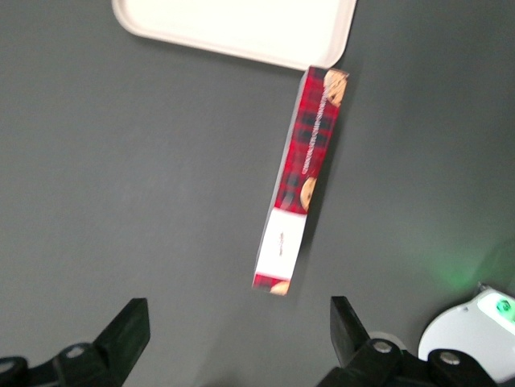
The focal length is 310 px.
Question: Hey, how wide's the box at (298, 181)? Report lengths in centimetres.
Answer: 3.9 centimetres.

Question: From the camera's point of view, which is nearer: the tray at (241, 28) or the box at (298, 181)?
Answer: The box.

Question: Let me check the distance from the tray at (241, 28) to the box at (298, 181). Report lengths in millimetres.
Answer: 197 millimetres.

